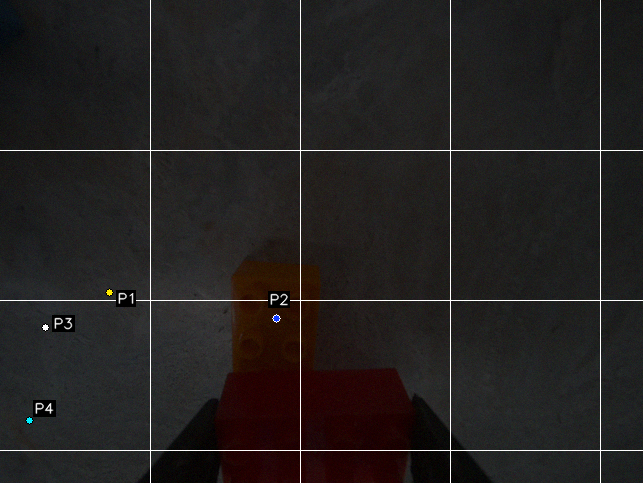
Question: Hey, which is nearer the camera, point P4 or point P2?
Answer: Point P2

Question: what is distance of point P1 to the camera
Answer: Approx. 0.114 m

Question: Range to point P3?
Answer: Approx. 0.116 m

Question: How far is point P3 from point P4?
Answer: Approx. 0.054 m

